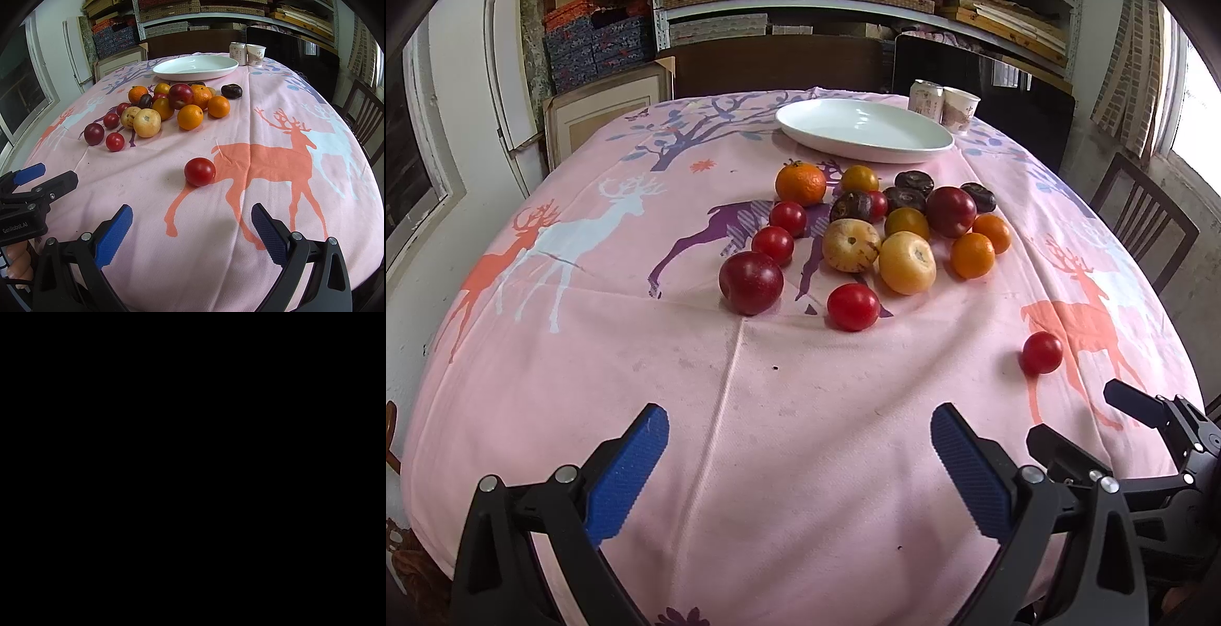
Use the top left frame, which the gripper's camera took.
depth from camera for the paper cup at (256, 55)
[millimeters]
376 millimeters from the camera.
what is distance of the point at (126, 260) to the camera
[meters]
The camera is 0.100 meters from the point at (126, 260).
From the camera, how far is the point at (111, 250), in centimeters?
6.8 centimeters.
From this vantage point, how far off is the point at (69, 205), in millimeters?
Estimated at 138 millimeters.
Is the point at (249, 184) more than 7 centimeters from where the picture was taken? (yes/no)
Yes
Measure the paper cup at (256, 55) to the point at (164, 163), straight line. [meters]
roughly 0.494 meters
